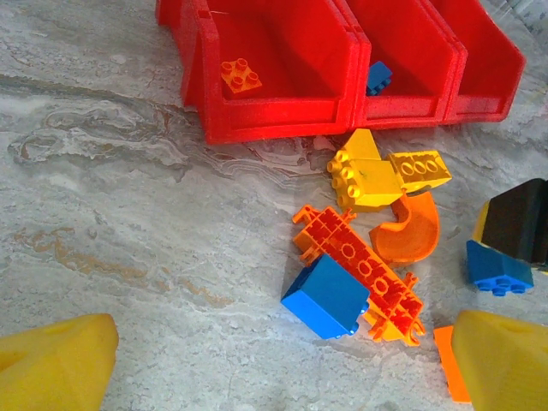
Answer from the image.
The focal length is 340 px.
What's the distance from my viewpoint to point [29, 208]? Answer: 189 mm or so.
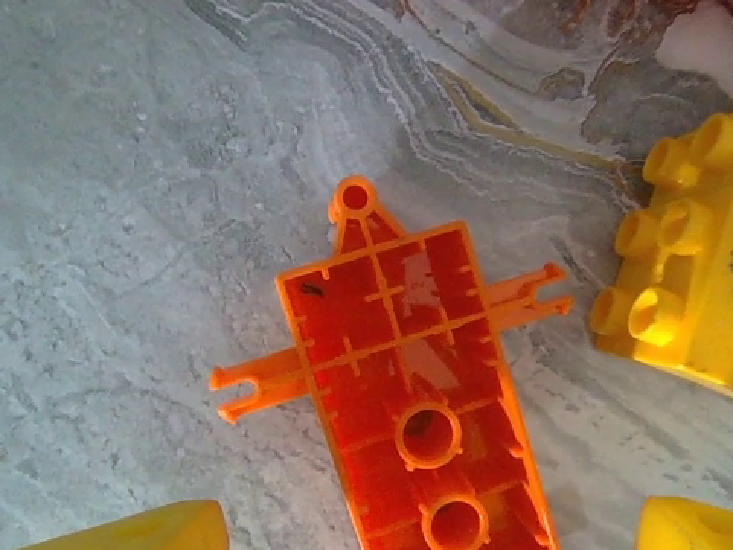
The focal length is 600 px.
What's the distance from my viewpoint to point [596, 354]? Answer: 121 mm or so.
